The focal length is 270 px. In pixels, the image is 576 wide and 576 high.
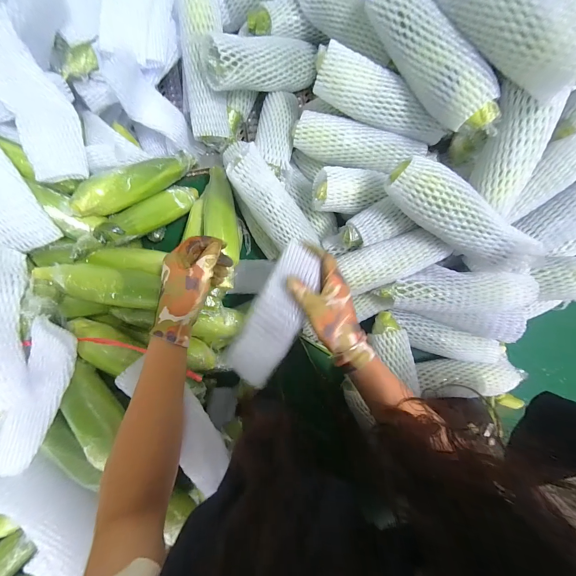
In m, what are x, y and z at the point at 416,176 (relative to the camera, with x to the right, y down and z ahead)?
(0.163, -0.142, 0.338)

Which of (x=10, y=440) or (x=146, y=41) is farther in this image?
(x=146, y=41)

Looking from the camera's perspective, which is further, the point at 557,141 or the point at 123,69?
the point at 123,69

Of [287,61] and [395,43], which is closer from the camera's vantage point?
[395,43]

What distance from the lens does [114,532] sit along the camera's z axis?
0.26 m

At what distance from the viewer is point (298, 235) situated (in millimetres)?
438

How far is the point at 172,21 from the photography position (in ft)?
1.47

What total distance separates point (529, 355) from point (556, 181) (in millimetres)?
547

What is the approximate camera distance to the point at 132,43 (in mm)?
422

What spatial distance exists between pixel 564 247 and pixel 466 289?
0.744ft

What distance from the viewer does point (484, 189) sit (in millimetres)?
371

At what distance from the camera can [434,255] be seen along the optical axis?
0.41 m

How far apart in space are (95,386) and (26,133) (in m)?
0.36

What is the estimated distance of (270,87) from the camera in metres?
0.46

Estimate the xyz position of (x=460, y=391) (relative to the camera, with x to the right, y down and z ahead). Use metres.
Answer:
(0.313, 0.188, 0.482)

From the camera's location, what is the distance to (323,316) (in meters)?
0.32

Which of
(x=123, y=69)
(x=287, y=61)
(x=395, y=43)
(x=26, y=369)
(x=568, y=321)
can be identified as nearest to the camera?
(x=26, y=369)

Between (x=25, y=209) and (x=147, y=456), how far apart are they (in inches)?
14.38

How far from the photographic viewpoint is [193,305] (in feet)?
1.05

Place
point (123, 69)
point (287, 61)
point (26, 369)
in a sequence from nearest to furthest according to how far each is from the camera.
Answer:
point (26, 369) → point (123, 69) → point (287, 61)

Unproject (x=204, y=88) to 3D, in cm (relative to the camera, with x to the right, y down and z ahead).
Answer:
(-13.8, -33.0, 44.0)

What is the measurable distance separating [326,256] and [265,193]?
0.14 m

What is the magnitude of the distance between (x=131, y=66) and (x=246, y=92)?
0.18 metres
